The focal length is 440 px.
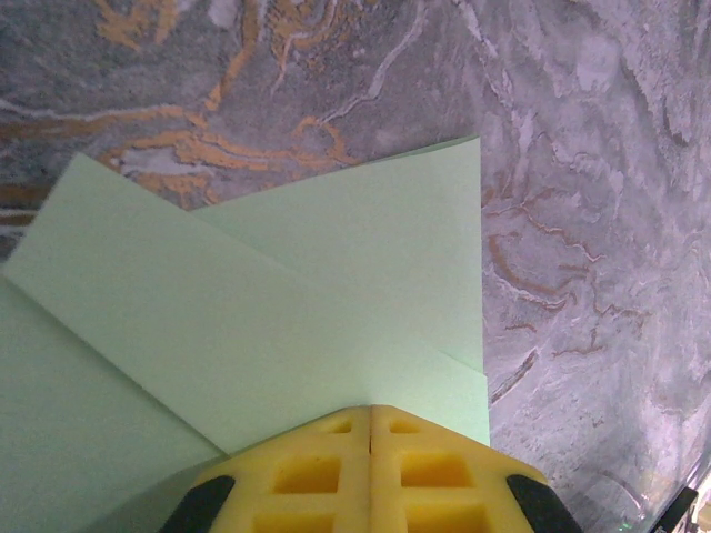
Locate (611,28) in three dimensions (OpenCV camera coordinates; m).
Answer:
(0.070, -0.067, 0.120)

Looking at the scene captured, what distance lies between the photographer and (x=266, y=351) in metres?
0.073

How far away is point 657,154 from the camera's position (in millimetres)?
162

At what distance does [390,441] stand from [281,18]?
68 millimetres

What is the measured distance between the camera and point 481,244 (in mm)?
105

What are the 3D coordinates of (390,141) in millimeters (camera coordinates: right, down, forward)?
(5, -23, 80)

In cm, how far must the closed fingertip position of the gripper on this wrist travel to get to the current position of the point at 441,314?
3.1

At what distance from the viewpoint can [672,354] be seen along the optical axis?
0.816 feet

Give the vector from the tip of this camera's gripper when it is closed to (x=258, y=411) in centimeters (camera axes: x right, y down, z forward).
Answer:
(-1.9, -1.0, -1.9)

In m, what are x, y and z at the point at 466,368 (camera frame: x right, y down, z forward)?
(0.028, 0.026, 0.114)

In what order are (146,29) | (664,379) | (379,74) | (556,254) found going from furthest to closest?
(664,379)
(556,254)
(379,74)
(146,29)

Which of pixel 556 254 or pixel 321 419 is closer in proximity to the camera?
pixel 321 419

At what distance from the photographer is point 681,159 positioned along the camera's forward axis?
180mm

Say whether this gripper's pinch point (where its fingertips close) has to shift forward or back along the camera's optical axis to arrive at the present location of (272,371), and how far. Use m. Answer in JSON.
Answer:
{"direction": "back", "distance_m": 0.019}

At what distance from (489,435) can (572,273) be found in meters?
0.058

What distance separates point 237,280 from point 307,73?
33 mm

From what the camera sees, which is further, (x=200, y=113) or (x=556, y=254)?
(x=556, y=254)

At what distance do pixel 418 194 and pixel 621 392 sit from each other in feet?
0.583

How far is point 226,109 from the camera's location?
6.0 cm

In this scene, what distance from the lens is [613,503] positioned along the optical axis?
0.244 m

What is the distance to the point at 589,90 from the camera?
121 mm

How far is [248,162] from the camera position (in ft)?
0.211

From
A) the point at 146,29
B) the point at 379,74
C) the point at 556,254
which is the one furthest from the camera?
the point at 556,254

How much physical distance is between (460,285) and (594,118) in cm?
6.9

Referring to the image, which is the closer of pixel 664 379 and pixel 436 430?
pixel 436 430

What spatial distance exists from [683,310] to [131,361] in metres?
0.277

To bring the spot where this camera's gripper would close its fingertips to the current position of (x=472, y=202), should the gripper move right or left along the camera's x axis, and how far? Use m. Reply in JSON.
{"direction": "right", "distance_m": 0.024}
